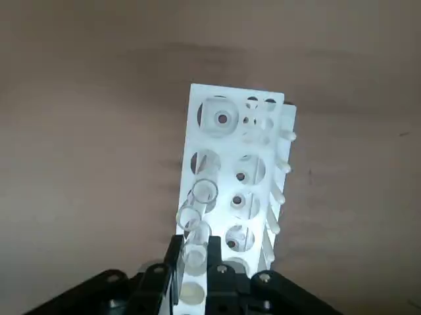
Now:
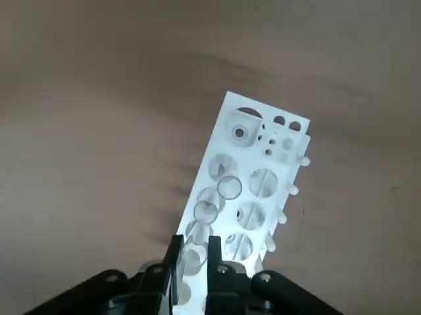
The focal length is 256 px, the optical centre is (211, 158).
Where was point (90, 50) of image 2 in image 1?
[63, 39]
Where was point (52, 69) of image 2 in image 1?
[29, 65]
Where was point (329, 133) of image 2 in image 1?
[327, 86]
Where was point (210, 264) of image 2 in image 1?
on the gripper
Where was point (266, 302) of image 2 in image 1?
on the gripper
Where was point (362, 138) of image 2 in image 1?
[363, 86]
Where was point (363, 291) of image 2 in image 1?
[382, 244]
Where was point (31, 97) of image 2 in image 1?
[14, 98]
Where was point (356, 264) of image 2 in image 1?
[372, 219]
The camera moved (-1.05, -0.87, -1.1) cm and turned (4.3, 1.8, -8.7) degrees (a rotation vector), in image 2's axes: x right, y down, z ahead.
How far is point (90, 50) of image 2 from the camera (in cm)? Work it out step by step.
In image 1: (63, 39)
Lens distortion: small
Without the rotation = (63, 39) rotated by (-4.3, -1.8, 8.7) degrees = (76, 39)
Disparity in x = 76 - 90 = -14 px
Pixels from centre = 76 - 211 = -135 px
Depth = (focal length × move right - pixels from centre × move ahead) / disparity = (256 × (-1.05) - (-135) × (-1.1)) / (-14) = (-268.8 - 148.5) / (-14) = -417.3 / (-14) = 29.8 cm
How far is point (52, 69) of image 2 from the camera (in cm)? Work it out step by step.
In image 1: (29, 65)
Lens distortion: small
Without the rotation = (29, 65) rotated by (-4.3, -1.8, 8.7) degrees = (37, 58)
Disparity in x = 37 - 52 = -15 px
Pixels from centre = 37 - 211 = -174 px
Depth = (focal length × move right - pixels from centre × move ahead) / disparity = (256 × (-1.05) - (-174) × (-1.1)) / (-15) = (-268.8 - 191.4) / (-15) = -460.2 / (-15) = 30.7 cm
